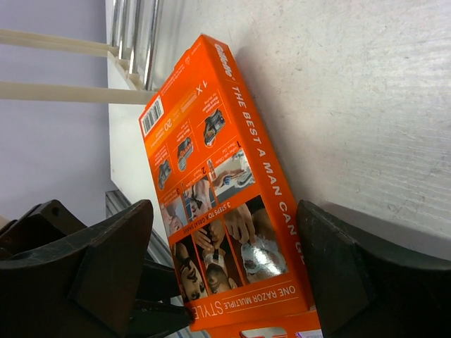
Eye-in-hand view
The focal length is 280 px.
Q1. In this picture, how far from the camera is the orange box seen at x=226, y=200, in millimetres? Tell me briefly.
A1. I'd estimate 161 millimeters.

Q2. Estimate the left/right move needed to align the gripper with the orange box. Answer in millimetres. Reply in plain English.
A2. 4 millimeters to the right to line up with the orange box.

